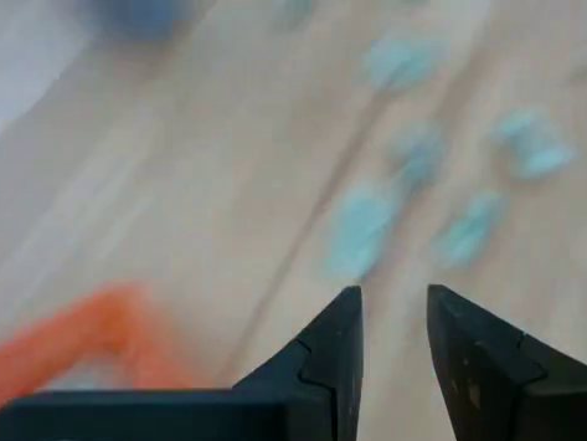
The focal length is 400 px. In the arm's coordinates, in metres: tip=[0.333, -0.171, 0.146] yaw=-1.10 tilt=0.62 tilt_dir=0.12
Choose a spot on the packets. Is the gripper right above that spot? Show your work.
Packets: at (358, 230)
Going straight down, the gripper lands at: (313, 312)
Error right in the picture ≈ 0.030 m
Error up in the picture ≈ 0.055 m
Picture right, in the arm's axes = (cos(yaw), sin(yaw)) = (cos(-1.10), sin(-1.10)) = (0.454, -0.891)
Picture up, in the arm's axes = (-sin(yaw), cos(yaw)) = (0.891, 0.454)
Move = error right * picture right + error up * picture up = 0.030 * (0.454, -0.891) + 0.055 * (0.891, 0.454) = (0.063, -0.002) m
Target = tip + move = (0.333, -0.171) + (0.063, -0.002) = (0.396, -0.173) m
Length of the move = sqrt(0.063^2 + (-0.002)^2) = 0.063 m
Lined up (within 0.02 m)? 0.063 >= 0.02, so no
